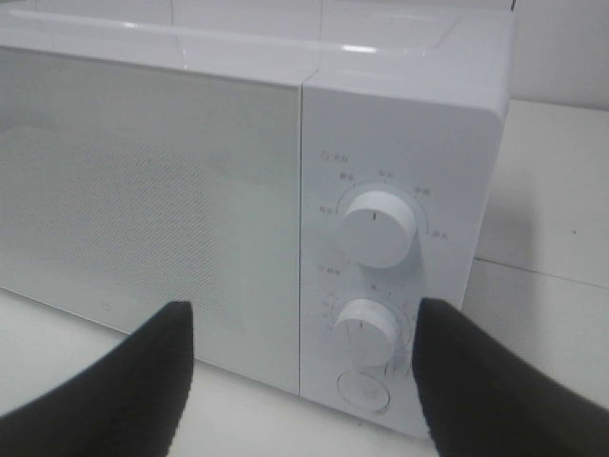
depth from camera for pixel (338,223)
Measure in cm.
26.1 centimetres from the camera.
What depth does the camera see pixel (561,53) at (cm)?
Close to 88.4 centimetres.
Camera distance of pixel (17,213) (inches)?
Roughly 15.0 inches.
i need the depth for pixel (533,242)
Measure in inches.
About 21.9 inches.
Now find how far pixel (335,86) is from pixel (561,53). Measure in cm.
Around 83.3 centimetres.
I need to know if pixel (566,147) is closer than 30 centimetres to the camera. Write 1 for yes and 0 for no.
0
